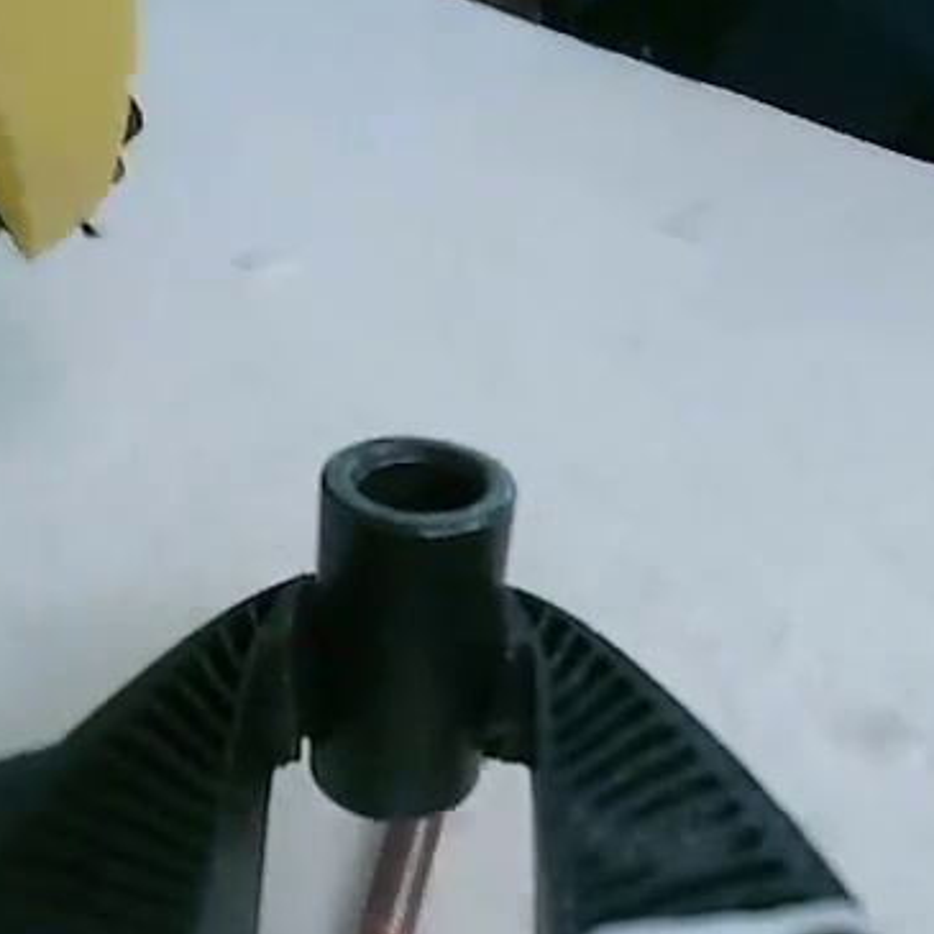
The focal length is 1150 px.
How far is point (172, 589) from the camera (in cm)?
24.3
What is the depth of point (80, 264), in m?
0.32
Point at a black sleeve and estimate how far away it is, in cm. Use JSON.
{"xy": [413, 559], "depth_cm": 11.9}
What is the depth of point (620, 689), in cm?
11.6
